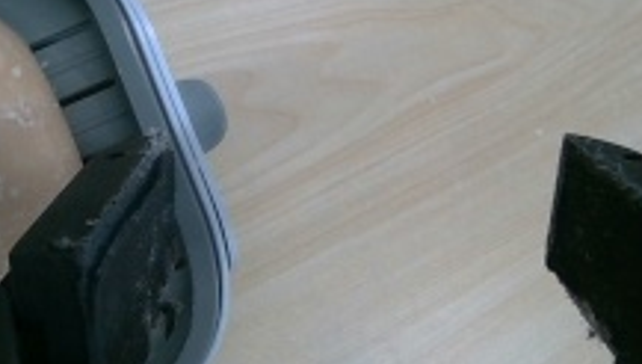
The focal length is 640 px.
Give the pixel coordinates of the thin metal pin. Not in the image
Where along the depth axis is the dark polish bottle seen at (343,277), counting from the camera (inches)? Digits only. Dark polish bottle not visible
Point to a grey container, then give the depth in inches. (87,72), 6.4 inches
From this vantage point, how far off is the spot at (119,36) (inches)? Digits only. 6.0
